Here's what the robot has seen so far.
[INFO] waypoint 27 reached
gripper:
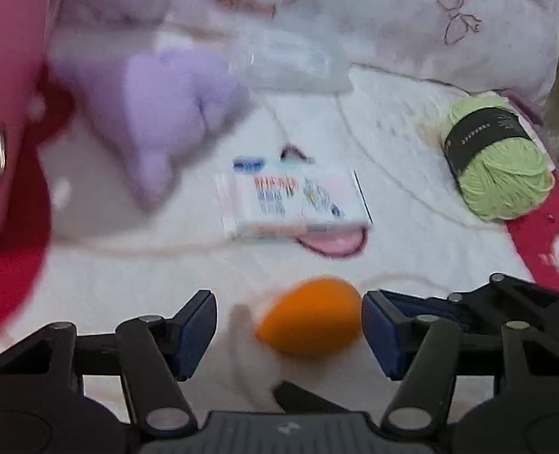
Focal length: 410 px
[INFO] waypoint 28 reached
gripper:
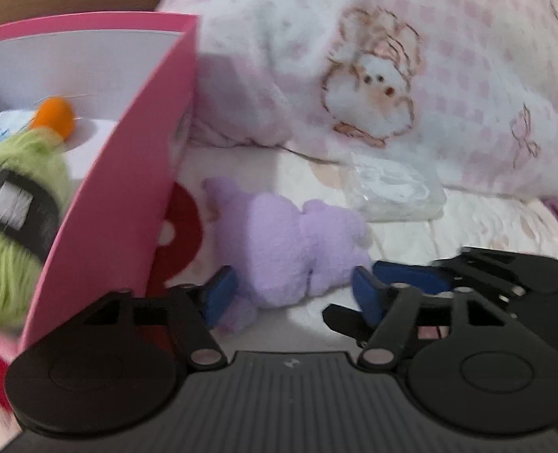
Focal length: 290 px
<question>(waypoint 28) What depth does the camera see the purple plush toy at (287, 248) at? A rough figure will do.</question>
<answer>18 cm</answer>
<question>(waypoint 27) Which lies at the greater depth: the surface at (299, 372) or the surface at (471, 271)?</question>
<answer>the surface at (471, 271)</answer>
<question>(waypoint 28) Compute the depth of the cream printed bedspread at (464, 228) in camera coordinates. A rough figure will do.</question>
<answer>26 cm</answer>
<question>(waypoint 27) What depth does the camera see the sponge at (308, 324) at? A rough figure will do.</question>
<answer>19 cm</answer>
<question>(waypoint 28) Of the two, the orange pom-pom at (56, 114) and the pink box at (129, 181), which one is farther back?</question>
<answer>the orange pom-pom</answer>
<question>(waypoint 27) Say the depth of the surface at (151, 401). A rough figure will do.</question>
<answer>7 cm</answer>
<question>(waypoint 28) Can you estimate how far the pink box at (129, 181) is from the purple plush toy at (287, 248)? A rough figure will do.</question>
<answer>10 cm</answer>
